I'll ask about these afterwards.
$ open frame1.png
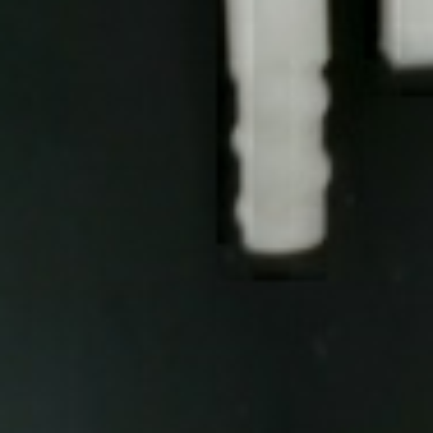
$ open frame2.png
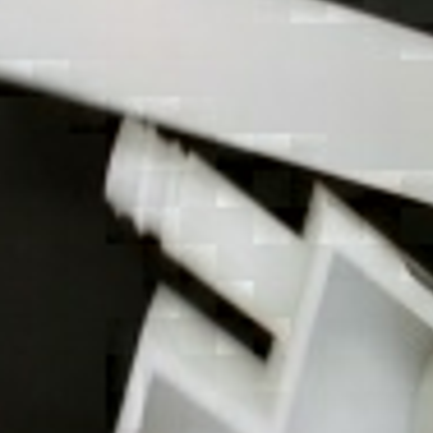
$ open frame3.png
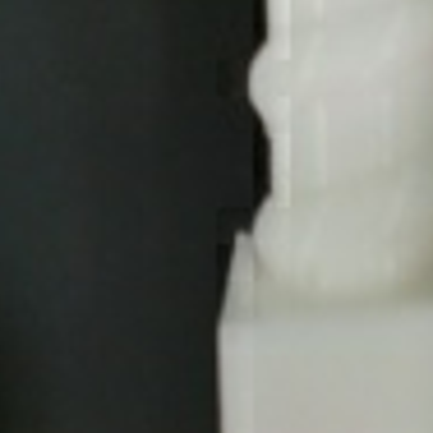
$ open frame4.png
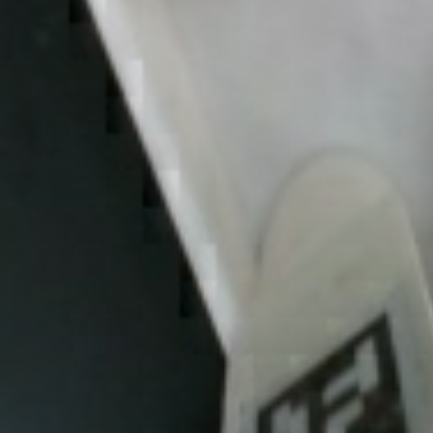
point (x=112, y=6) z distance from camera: 115 mm
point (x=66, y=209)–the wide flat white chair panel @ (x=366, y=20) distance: 63 mm
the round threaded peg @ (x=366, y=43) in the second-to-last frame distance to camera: 67 mm
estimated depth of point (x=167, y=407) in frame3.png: 110 mm
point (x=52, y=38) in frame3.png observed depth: 106 mm
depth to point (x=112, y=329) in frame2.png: 193 mm
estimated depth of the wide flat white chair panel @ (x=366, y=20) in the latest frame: 138 mm
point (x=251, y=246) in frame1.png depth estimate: 111 mm
